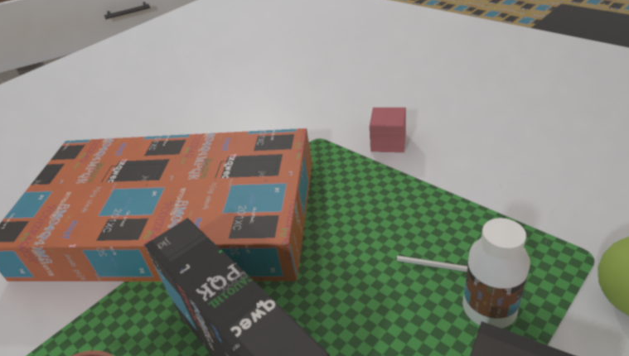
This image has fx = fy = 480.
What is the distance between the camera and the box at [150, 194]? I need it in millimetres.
It's about 505 millimeters away.
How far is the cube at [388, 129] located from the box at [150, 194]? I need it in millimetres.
Close to 283 millimeters.
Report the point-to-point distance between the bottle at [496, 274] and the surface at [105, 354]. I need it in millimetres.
Approximately 287 millimeters.
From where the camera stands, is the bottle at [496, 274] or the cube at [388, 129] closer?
Should be the bottle.
